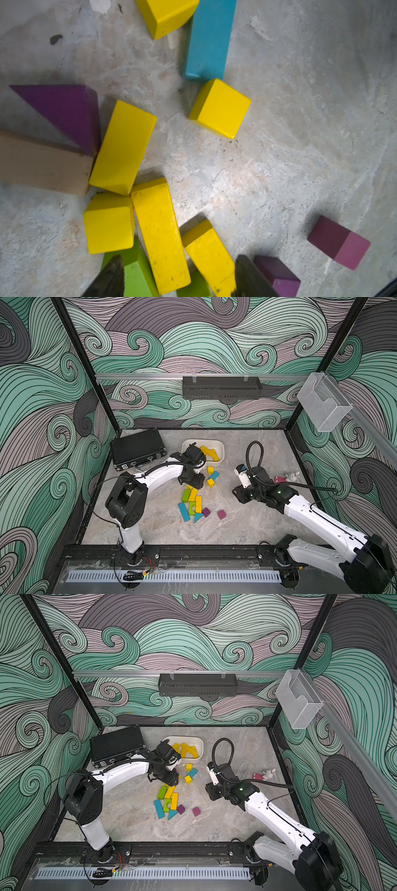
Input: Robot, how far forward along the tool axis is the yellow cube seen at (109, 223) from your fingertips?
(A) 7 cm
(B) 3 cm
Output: B
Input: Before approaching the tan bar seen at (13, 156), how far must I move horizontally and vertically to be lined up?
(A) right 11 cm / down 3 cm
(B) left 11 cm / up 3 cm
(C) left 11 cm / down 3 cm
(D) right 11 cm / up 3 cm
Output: B
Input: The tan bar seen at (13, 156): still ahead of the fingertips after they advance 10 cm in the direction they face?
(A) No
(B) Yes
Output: A
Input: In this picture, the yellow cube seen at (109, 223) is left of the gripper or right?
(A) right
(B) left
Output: B
